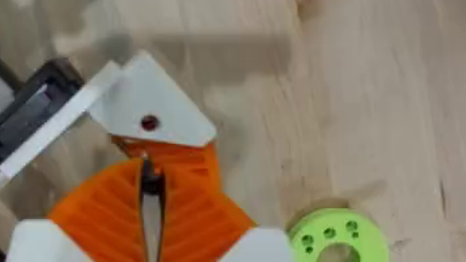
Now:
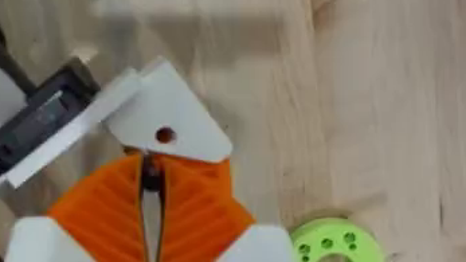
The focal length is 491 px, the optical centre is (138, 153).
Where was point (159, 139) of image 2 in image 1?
[144, 127]
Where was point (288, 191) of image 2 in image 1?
[286, 183]
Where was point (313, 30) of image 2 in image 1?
[299, 22]
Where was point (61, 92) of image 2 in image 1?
[46, 85]
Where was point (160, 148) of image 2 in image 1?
[146, 136]
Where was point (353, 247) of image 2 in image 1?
[356, 236]
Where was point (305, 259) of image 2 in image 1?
[309, 250]
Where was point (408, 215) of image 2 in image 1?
[410, 201]
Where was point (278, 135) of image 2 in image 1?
[273, 128]
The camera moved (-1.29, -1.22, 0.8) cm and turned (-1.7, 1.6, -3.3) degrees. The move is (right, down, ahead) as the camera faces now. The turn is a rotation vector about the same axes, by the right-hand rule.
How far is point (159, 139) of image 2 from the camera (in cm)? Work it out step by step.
In image 1: (144, 127)
Lens distortion: small
Corrected for the turn = (144, 127) rotated by (1.7, -1.6, 3.3) degrees = (132, 112)
Parallax in x = 132 - 159 = -27 px
Pixels from centre = 132 - 138 = -6 px
Depth = (focal length × move right - pixels from centre × move ahead) / parallax = (491 × (-1.29) - (-6) × 0.8) / (-27) = (-633.39 - (-4.8)) / (-27) = -628.59 / (-27) = 23.3 cm
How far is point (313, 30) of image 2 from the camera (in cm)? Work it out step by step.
In image 1: (299, 22)
Lens distortion: small
Corrected for the turn = (299, 22) rotated by (1.7, -1.6, 3.3) degrees = (293, 17)
Parallax in x = 293 - 313 = -20 px
Pixels from centre = 293 - 138 = 155 px
Depth = (focal length × move right - pixels from centre × move ahead) / parallax = (491 × (-1.29) - 155 × 0.8) / (-20) = (-633.39 - 124) / (-20) = -757.39 / (-20) = 37.9 cm
